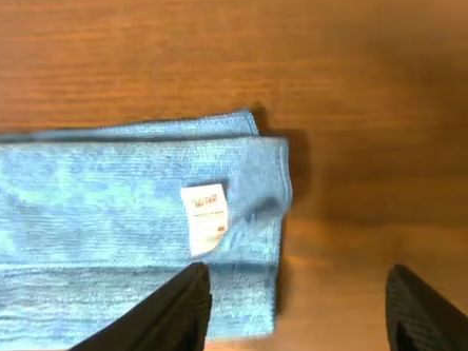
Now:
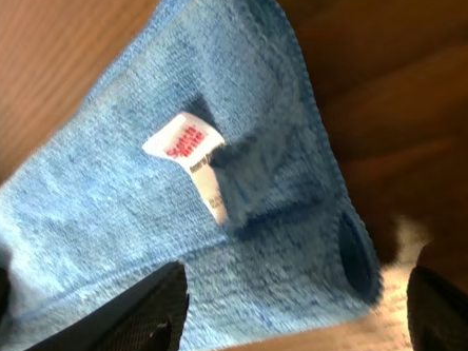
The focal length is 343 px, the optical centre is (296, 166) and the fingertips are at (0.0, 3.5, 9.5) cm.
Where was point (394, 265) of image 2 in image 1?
[282, 317]
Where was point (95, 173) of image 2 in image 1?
[113, 185]
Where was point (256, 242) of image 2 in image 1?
[217, 275]
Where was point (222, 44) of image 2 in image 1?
[262, 166]
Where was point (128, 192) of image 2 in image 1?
[124, 207]
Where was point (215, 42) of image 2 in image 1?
[258, 162]
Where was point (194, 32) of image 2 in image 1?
[245, 150]
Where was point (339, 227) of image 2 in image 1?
[274, 284]
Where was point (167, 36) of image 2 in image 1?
[228, 143]
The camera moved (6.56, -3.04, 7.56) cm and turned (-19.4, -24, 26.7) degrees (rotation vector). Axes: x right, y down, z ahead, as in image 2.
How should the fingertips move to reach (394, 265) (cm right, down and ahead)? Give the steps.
Same point in image 1: (282, 317)
Lens distortion: small
With the camera's turn undone = (282, 317) rotated by (19.4, 24, -26.7) degrees = (470, 159)
Parallax in y = 159 - 265 = -106 px
Pixels from centre = 159 - 166 = -7 px
Depth = (focal length × move down - pixels from centre × move ahead) / parallax = (343 × (-3.04) - (-7) × 7.56) / (-106) = (-1042.72 - (-52.92)) / (-106) = -989.8 / (-106) = 9.3 cm
Right of the camera = (x - centre x) × depth / focal length = (394 - 296) × 9.3 / 343 = 2.7 cm
Down from the camera = (y - centre y) × depth / focal length = (265 - 166) × 9.3 / 343 = 2.7 cm
From the fingertips = (right, down, depth) - fingertips = (2.7, 2.7, 9.3) - (0.0, 3.5, 9.5) = (2.7, -0.8, -0.2) cm
Between the fingers? maybe
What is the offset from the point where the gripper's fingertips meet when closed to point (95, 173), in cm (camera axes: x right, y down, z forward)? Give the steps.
Same point in image 1: (113, 185)
Lens distortion: small
With the camera's turn undone = (113, 185) rotated by (19.4, 24, -26.7) degrees = (266, 115)
Parallax in x = 266 - 95 = 171 px
Pixels from centre = 266 - 296 = -30 px
Depth = (focal length × move right - pixels from centre × move ahead) / parallax = (343 × 6.56 - (-30) × 7.56) / 171 = (2250.08 - (-226.8)) / 171 = 2476.88 / 171 = 14.5 cm
Right of the camera = (x - centre x) × depth / focal length = (95 - 296) × 14.5 / 343 = -8.5 cm
Down from the camera = (y - centre y) × depth / focal length = (173 - 166) × 14.5 / 343 = 0.3 cm
From the fingertips = (right, down, depth) - fingertips = (-8.5, 0.3, 14.5) - (0.0, 3.5, 9.5) = (-8.5, -3.2, 5.0) cm
Between the fingers? no
